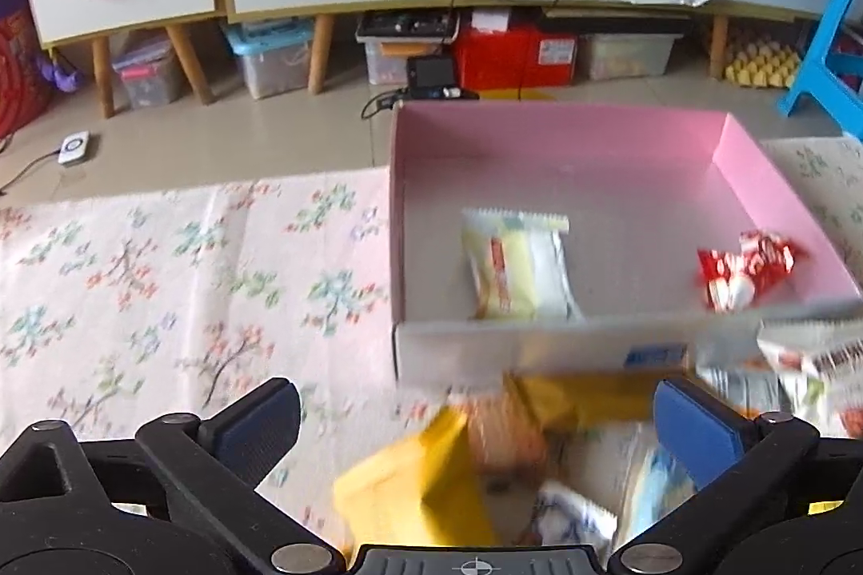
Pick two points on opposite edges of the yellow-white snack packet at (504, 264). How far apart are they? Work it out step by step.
Actual span ≈ 5.1 cm
Edges: (470, 266), (566, 262)
Apparent span = √((566 - 470)² + (266 - 262)²) = 96 px
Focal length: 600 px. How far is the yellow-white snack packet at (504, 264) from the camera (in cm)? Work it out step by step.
Distance from the camera = focal length · actual span / apparent span = 600 · 5.1 / 96 = 31.9 cm
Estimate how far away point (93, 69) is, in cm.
95.6
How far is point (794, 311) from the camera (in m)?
0.27
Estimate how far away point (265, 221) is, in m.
0.37
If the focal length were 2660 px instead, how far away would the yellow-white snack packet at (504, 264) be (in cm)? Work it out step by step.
Distance from the camera = focal length · actual span / apparent span = 2660 · 5.1 / 96 = 141.3 cm
